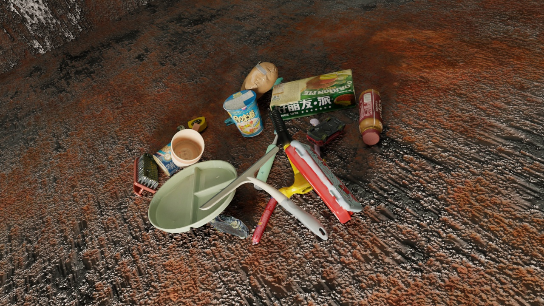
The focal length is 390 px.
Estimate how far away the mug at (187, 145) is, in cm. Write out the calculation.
Opposite edges: (195, 123), (195, 163)
Physical size: about 10.5 cm
Apparent size = 163 - 123 = 40 px
Depth = focal length * physical size / apparent size = 390 * 10.5 / 40 = 102.4 cm
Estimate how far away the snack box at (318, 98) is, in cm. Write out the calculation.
Opposite edges: (269, 105), (354, 88)
Physical size: about 25.1 cm
Apparent size = sqrt((354 - 269)^2 + (105 - 88)^2) = 87 px
Depth = focal length * physical size / apparent size = 390 * 25.1 / 87 = 112.5 cm
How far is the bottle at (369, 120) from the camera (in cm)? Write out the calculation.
Opposite edges: (370, 89), (370, 145)
Physical size: about 14.3 cm
Apparent size = 145 - 89 = 56 px
Depth = focal length * physical size / apparent size = 390 * 14.3 / 56 = 99.6 cm
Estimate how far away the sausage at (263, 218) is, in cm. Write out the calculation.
Opposite edges: (274, 198), (253, 244)
Physical size: about 11.1 cm
Apparent size = sqrt((274 - 253)^2 + (244 - 198)^2) = 51 px
Depth = focal length * physical size / apparent size = 390 * 11.1 / 51 = 84.9 cm
